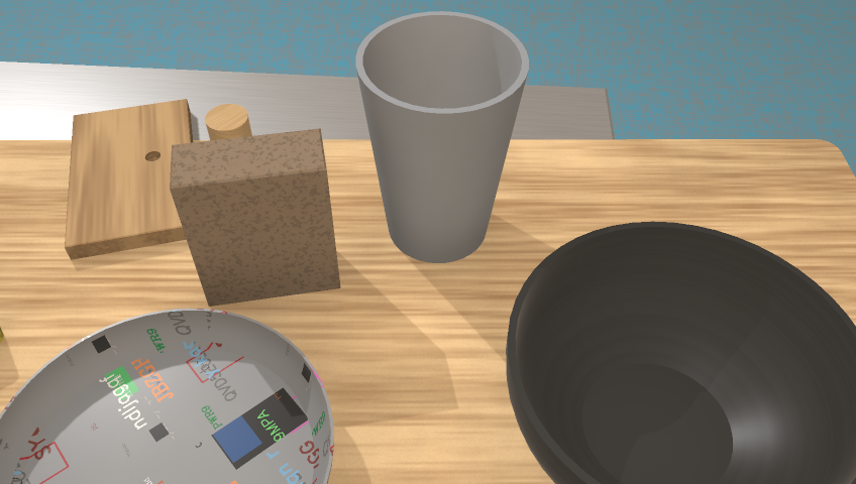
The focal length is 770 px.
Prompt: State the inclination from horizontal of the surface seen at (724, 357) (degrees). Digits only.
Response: 40

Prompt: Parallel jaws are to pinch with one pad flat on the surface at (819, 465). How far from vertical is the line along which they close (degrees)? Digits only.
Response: 57

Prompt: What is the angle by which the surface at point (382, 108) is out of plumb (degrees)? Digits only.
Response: 6

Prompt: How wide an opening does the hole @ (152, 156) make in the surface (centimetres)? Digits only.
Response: 0.8

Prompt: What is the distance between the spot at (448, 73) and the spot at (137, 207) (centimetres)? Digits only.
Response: 17.0

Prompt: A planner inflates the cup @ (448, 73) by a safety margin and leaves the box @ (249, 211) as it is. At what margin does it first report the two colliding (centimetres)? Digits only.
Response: 2.0

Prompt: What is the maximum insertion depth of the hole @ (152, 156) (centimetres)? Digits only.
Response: 0.4

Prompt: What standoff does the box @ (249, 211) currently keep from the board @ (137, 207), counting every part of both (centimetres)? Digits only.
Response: 2.0

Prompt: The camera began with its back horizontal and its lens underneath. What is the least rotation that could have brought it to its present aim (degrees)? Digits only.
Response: 42

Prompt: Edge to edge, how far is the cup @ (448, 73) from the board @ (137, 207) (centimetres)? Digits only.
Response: 9.3

